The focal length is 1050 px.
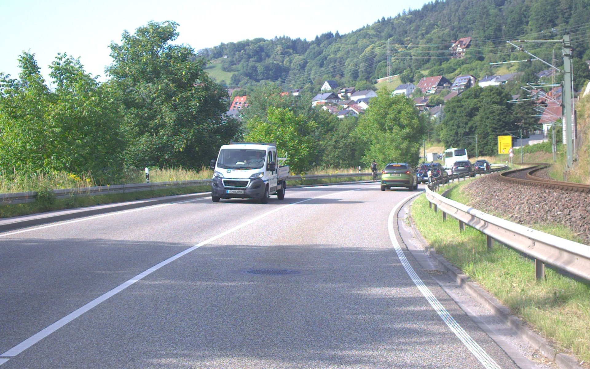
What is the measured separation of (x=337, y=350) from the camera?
8.82 m

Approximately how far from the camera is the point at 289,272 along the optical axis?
14.9m

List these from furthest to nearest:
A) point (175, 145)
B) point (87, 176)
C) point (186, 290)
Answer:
1. point (175, 145)
2. point (87, 176)
3. point (186, 290)

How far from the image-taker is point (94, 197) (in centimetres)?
3336

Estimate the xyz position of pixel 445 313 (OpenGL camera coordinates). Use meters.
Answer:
(1.60, -1.39, -11.11)

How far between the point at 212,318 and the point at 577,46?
49.8 m

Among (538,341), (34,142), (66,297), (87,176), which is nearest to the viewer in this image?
(538,341)

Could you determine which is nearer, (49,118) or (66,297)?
(66,297)

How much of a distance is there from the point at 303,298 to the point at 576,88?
1876 inches

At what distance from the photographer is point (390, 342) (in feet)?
30.5

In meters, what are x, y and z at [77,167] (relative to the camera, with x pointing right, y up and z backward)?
(-7.56, 0.45, -36.92)

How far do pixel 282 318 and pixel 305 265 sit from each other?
5.50 metres

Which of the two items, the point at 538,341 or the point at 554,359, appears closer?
the point at 554,359

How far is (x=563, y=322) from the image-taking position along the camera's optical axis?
9270 millimetres

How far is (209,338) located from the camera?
9337mm

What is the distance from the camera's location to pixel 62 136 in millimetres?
35695

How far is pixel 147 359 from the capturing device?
27.1 ft

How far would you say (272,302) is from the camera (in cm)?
1168

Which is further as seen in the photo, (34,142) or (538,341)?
(34,142)

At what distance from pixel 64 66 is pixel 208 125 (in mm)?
16919

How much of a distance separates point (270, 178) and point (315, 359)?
3072 centimetres

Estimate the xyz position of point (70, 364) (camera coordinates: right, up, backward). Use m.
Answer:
(-1.68, -1.38, -7.98)

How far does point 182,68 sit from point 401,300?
144ft
